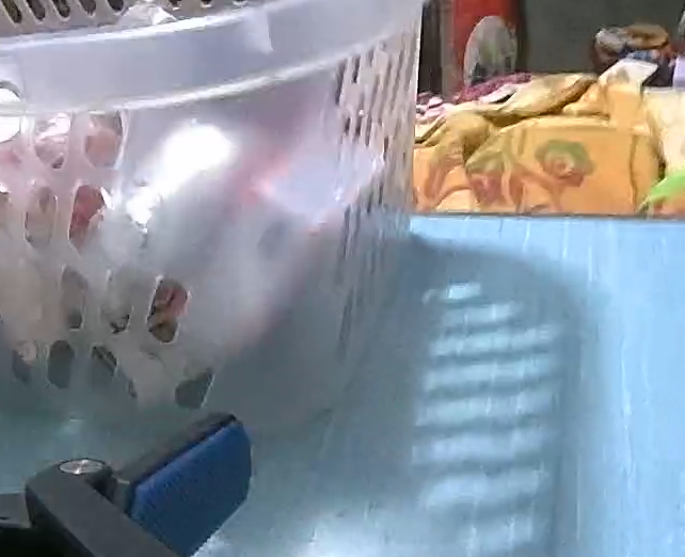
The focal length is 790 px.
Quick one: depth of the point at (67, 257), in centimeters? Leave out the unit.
21.2

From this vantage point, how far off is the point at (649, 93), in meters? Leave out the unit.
1.085

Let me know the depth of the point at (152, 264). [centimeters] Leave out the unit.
20.6

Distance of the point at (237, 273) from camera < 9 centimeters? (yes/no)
No.

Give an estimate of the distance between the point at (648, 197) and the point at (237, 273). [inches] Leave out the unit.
22.8

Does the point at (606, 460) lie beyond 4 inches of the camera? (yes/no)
Yes.

